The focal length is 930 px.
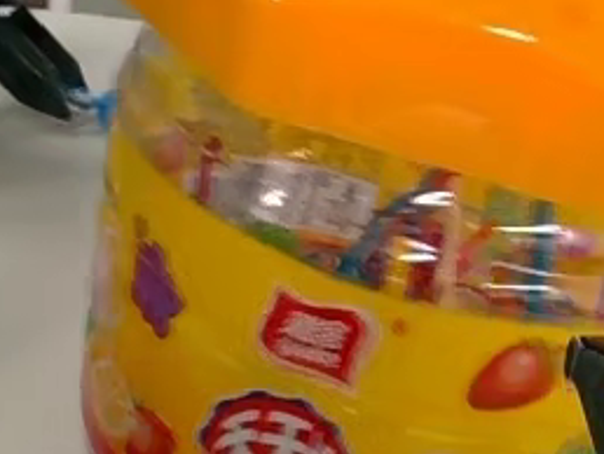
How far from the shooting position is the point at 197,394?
0.16 m

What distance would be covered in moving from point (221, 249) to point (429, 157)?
0.04 metres

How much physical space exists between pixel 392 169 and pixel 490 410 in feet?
0.14

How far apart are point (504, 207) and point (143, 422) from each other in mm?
82

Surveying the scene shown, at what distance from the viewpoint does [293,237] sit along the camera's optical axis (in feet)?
0.48

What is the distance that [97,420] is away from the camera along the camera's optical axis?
19.4cm

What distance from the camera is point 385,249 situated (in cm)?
14.2

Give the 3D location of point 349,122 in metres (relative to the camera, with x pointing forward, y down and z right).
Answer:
(0.133, -0.014, 0.006)

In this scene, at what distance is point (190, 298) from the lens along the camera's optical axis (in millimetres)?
158

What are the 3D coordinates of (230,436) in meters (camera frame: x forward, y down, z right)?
(0.163, 0.038, -0.013)

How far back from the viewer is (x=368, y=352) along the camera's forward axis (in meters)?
0.15

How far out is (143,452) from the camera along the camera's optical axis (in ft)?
0.59

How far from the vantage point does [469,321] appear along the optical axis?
14.2 cm

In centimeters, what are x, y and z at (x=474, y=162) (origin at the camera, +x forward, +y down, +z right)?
(13.1, -0.9, 2.3)

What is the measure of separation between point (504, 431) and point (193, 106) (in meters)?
0.07

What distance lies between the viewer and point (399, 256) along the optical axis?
0.14 m
